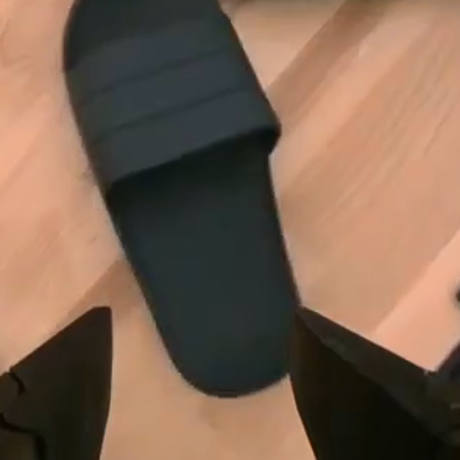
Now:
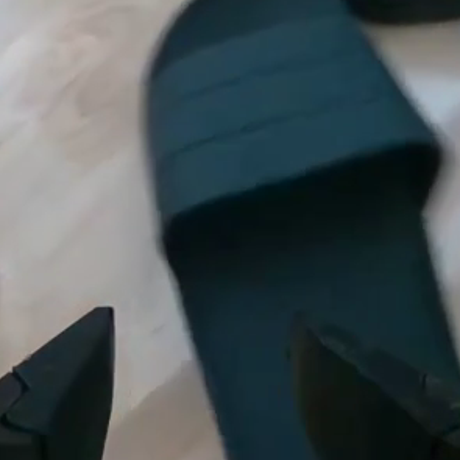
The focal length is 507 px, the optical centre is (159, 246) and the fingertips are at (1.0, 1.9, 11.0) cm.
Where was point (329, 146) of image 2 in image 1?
[213, 132]
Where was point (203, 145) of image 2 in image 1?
[126, 129]
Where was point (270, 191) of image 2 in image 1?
[175, 163]
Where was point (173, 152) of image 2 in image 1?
[102, 133]
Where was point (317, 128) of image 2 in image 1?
[204, 117]
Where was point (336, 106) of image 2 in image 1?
[215, 100]
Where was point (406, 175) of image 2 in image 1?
[258, 139]
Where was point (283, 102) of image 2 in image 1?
[178, 95]
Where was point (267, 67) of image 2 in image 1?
[164, 65]
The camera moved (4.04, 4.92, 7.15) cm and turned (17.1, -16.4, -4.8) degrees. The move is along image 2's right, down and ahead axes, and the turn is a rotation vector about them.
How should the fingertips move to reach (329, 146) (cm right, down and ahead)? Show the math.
In image 1: (213, 132)
Lens distortion: small
With the camera's turn undone = (213, 132) rotated by (-17.1, 16.4, 4.8) degrees = (370, 295)
Parallax in y = 295 - 146 = 149 px
Pixels from centre = 295 - 246 = 49 px
Depth = (focal length × move down - pixels from centre × move ahead) / parallax = (507 × 4.92 - 49 × 7.15) / 149 = (2494.44 - 350.35) / 149 = 2144.09 / 149 = 14.4 cm
Right of the camera = (x - centre x) × depth / focal length = (329 - 159) × 14.4 / 507 = 4.8 cm
Down from the camera = (y - centre y) × depth / focal length = (146 - 246) × 14.4 / 507 = -2.8 cm
Offset = (right, down, depth) - fingertips = (4.8, -2.8, 14.4) - (1.0, 1.9, 11.0) = (3.8, -4.7, 3.4) cm
Would the fingertips close on that exact spot? no
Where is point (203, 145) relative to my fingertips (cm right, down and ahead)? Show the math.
In image 1: (126, 129)
Lens distortion: small
With the camera's turn undone = (126, 129) rotated by (-17.1, 16.4, 4.8) degrees = (277, 286)
Parallax in y = 286 - 145 = 141 px
Pixels from centre = 286 - 246 = 40 px
Depth = (focal length × move down - pixels from centre × move ahead) / parallax = (507 × 4.92 - 40 × 7.15) / 141 = (2494.44 - 286) / 141 = 2208.44 / 141 = 15.7 cm
Right of the camera = (x - centre x) × depth / focal length = (203 - 159) × 15.7 / 507 = 1.4 cm
Down from the camera = (y - centre y) × depth / focal length = (145 - 246) × 15.7 / 507 = -3.1 cm
Offset = (right, down, depth) - fingertips = (1.4, -3.1, 15.7) - (1.0, 1.9, 11.0) = (0.4, -5.0, 4.7) cm
Would the fingertips close on that exact spot? no
